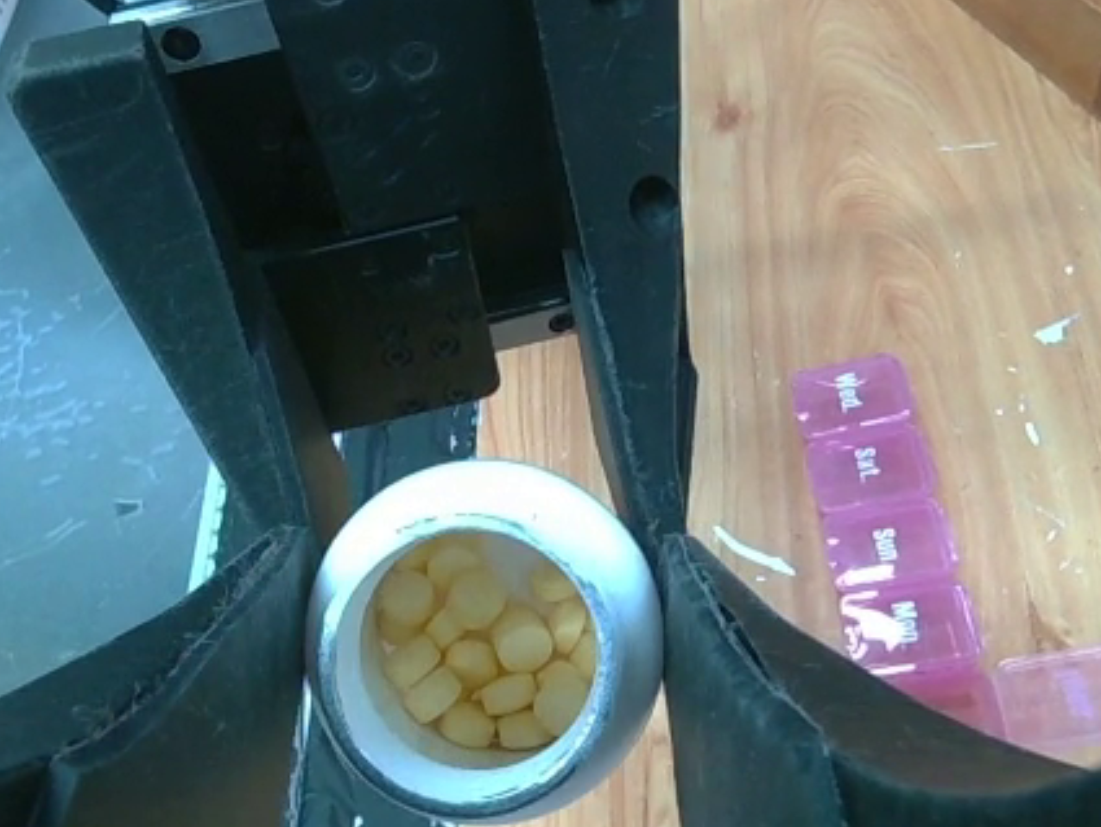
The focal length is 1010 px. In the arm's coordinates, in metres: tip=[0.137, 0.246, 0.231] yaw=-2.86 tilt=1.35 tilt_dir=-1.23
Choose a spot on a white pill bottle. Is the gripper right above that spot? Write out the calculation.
White pill bottle: pixel (524, 514)
Spot straight below the gripper: (487, 561)
Offset right in the image: about 0.010 m
Offset up in the image: about 0.000 m
Image right, in the arm's axes = (cos(yaw), sin(yaw)) = (cos(-2.86), sin(-2.86)) = (-0.961, -0.278)
Image up, in the arm's axes = (-sin(yaw), cos(yaw)) = (0.278, -0.961)
Move = offset right * image right + offset up * image up = 0.010 * (-0.961, -0.278) + 0.000 * (0.278, -0.961) = (-0.010, -0.003) m
Goal = tip + move = (0.137, 0.246) + (-0.010, -0.003) = (0.127, 0.243) m
Length of the move = sqrt((-0.010)^2 + (-0.003)^2) = 0.010 m
Lined up (within 0.02 m)? 0.010 < 0.02, so yes
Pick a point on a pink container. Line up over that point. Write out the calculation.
Pink container: pixel (853, 395)
Spot straight below the gripper: (487, 561)
Offset right in the image: about 0.069 m
Offset up in the image: about 0.124 m
Image right, in the arm's axes = (cos(yaw), sin(yaw)) = (cos(-2.86), sin(-2.86)) = (-0.961, -0.278)
Image up, in the arm's axes = (-sin(yaw), cos(yaw)) = (0.278, -0.961)
Move = offset right * image right + offset up * image up = 0.069 * (-0.961, -0.278) + 0.124 * (0.278, -0.961) = (-0.032, -0.138) m
Goal = tip + move = (0.137, 0.246) + (-0.032, -0.138) = (0.105, 0.108) m
Length of the move = sqrt((-0.032)^2 + (-0.138)^2) = 0.142 m
Lined up before moving (within 0.02 m)? 0.142 >= 0.02, so no
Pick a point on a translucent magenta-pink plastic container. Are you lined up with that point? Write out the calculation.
Translucent magenta-pink plastic container: pixel (882, 462)
Spot straight below the gripper: (487, 561)
Offset right in the image: about 0.075 m
Offset up in the image: about 0.096 m
Image right, in the arm's axes = (cos(yaw), sin(yaw)) = (cos(-2.86), sin(-2.86)) = (-0.961, -0.278)
Image up, in the arm's axes = (-sin(yaw), cos(yaw)) = (0.278, -0.961)
Move = offset right * image right + offset up * image up = 0.075 * (-0.961, -0.278) + 0.096 * (0.278, -0.961) = (-0.045, -0.113) m
Goal = tip + move = (0.137, 0.246) + (-0.045, -0.113) = (0.092, 0.133) m
Length of the move = sqrt((-0.045)^2 + (-0.113)^2) = 0.122 m
Lined up (within 0.02 m)? 0.122 >= 0.02, so no
